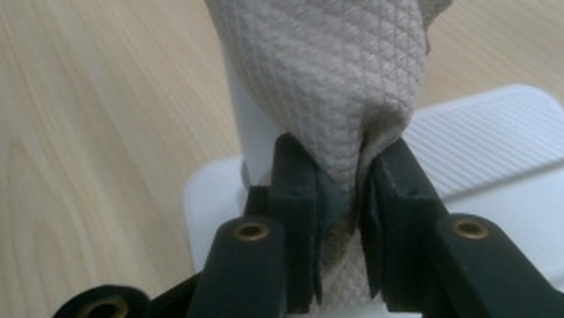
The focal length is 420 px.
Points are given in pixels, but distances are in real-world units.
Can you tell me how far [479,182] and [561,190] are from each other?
0.033 meters

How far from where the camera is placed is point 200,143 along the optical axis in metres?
0.197

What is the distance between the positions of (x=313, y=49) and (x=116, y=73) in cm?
17.1

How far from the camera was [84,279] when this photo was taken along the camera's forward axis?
16.3 cm

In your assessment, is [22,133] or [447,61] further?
[447,61]

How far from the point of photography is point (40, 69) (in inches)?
8.88

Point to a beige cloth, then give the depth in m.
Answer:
(324, 28), 0.079 m

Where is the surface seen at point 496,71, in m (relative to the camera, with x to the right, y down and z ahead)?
(0.118, -0.048, 0.226)

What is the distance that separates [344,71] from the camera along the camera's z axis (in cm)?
8.1

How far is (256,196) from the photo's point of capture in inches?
3.46

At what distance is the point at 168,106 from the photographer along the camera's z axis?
0.210 meters

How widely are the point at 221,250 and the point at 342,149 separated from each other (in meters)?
0.034

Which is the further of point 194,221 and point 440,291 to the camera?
point 194,221

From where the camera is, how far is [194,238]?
17.0 cm

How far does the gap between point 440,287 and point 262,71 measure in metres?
0.051

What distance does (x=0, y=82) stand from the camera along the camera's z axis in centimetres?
22.1

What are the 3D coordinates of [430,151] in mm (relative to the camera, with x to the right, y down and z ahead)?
(60, -3, 168)

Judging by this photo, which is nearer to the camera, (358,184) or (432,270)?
(432,270)
